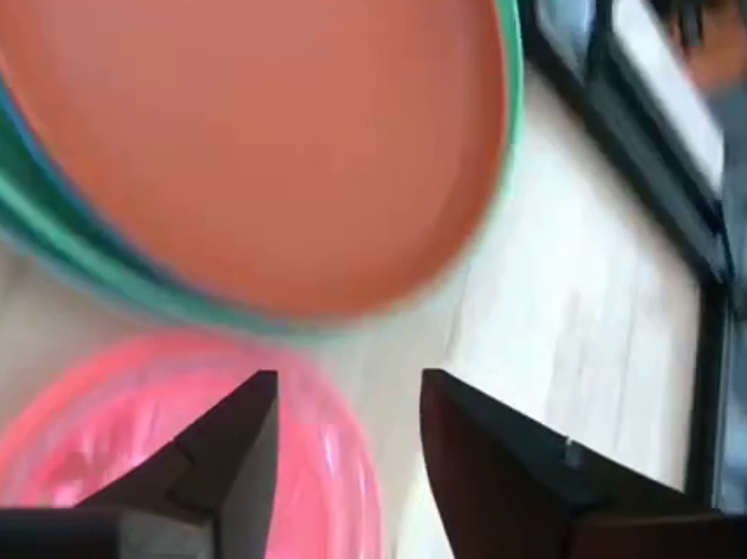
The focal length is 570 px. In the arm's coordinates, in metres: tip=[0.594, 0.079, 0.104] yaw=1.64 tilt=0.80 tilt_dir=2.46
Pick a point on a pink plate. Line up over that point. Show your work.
Pink plate: pixel (118, 435)
Going straight down, the gripper lands at: (161, 394)
Gap right in the picture ≈ -0.013 m
Gap up in the picture ≈ -0.012 m
Picture right, in the arm's axes = (cos(yaw), sin(yaw)) = (cos(1.64), sin(1.64)) = (-0.069, 0.998)
Picture up, in the arm's axes = (-sin(yaw), cos(yaw)) = (-0.998, -0.069)
Move = gap right × picture right + gap up × picture up = -0.013 × (-0.069, 0.998) + (-0.012) × (-0.998, -0.069) = (0.013, -0.012) m
Target = tip + move = (0.594, 0.079) + (0.013, -0.012) = (0.607, 0.067) m
Distance to move = √(0.013² + (-0.012)²) = 0.018 m
Lined up before the move (within 0.02 m)? 0.018 < 0.02, so yes
